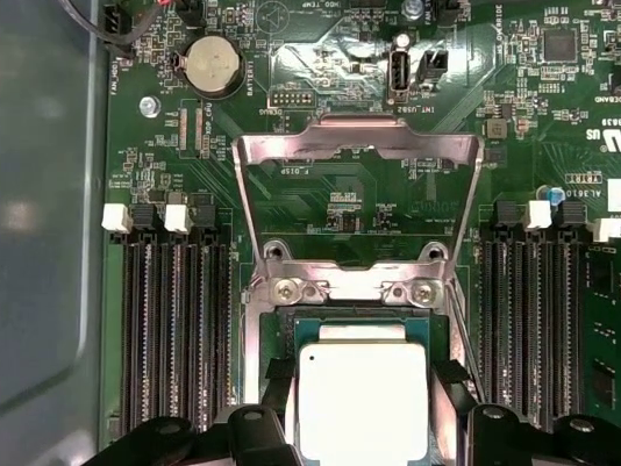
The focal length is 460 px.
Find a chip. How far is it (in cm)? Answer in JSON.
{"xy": [559, 42], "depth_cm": 16.2}
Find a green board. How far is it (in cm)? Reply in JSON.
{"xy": [536, 67], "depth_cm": 16.2}
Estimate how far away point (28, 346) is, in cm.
13.1
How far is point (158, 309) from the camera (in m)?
0.161
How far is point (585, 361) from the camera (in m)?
0.149
